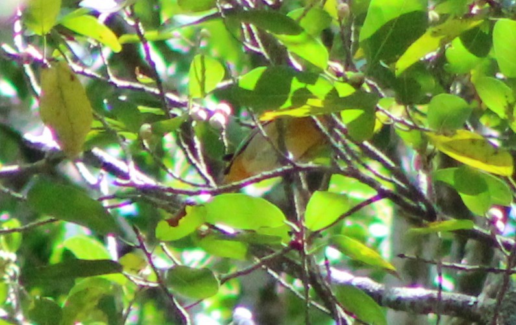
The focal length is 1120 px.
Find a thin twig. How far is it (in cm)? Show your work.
Position in the image: (150, 59)
Edges: (132, 4), (171, 117)
Size in the image = sqrt((171 - 132)^2 + (117 - 4)^2) = 120 px
Real size: about 8.6 cm
Distance = focal length * real size / size in the image = 1120 * 8.6 / 120 = 80.3 cm
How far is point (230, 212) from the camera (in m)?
0.719
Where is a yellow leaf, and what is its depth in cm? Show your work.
Position in the image: (65, 108)
Edges: (54, 63), (76, 155)
Size in the image = sqrt((76 - 54)^2 + (155 - 63)^2) = 95 px
Real size: about 6.0 cm
Distance = focal length * real size / size in the image = 1120 * 6.0 / 95 = 70.7 cm
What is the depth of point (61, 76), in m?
0.703
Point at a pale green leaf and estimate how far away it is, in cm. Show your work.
Position in the image: (361, 252)
Edges: (331, 237), (395, 270)
Size in the image = sqrt((395 - 331)^2 + (270 - 237)^2) = 72 px
Real size: about 4.7 cm
Distance = focal length * real size / size in the image = 1120 * 4.7 / 72 = 73.1 cm
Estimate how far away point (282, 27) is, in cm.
69.6
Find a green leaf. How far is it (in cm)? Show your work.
Position in the image: (333, 105)
Edges: (262, 114), (374, 113)
Size in the image = sqrt((374 - 262)^2 + (114 - 113)^2) = 112 px
Real size: about 7.0 cm
Distance = focal length * real size / size in the image = 1120 * 7.0 / 112 = 70.0 cm
